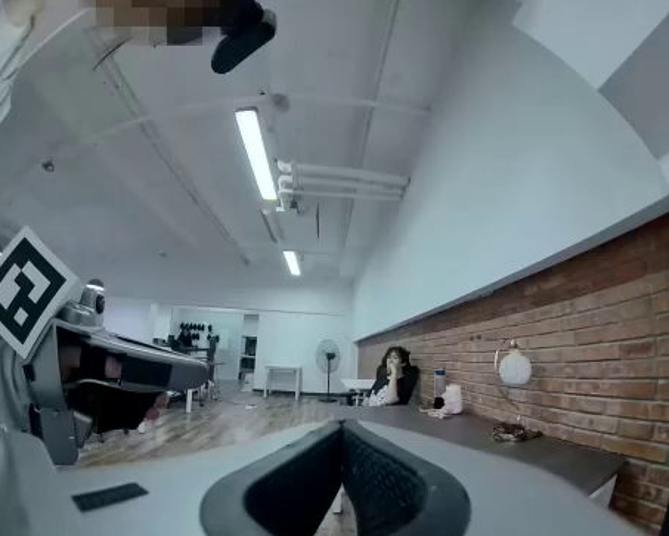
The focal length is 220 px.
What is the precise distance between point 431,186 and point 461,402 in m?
1.547

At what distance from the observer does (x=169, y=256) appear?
4.919m

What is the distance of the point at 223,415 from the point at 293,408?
1.256m

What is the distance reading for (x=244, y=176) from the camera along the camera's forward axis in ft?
9.197

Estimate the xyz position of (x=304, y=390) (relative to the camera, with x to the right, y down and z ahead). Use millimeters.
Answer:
(-715, 2781, 4576)

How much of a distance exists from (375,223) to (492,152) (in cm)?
253.1

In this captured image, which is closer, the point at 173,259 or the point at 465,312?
the point at 465,312

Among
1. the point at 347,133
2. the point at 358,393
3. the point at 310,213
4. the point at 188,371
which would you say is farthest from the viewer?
the point at 310,213

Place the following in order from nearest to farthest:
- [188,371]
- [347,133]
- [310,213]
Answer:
[188,371] → [347,133] → [310,213]

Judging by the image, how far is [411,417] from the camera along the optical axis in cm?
98.0

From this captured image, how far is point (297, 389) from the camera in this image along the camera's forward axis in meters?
4.525

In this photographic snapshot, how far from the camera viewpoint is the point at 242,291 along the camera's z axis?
5415 millimetres

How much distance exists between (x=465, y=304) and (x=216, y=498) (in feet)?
4.961

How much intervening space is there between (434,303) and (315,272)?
4.413 m

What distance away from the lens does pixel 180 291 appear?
5.161m

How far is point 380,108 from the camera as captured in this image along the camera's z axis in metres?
1.834

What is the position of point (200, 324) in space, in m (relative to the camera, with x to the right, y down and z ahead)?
(-3.518, 1.341, 5.208)

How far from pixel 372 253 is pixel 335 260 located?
4.350 feet

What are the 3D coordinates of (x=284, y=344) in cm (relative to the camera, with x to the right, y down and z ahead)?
(-122.4, 180.5, 503.5)

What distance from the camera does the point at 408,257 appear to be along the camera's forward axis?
6.764 feet

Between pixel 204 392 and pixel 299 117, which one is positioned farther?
pixel 204 392

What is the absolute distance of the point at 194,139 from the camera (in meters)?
2.207

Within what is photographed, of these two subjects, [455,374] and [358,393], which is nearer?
[455,374]
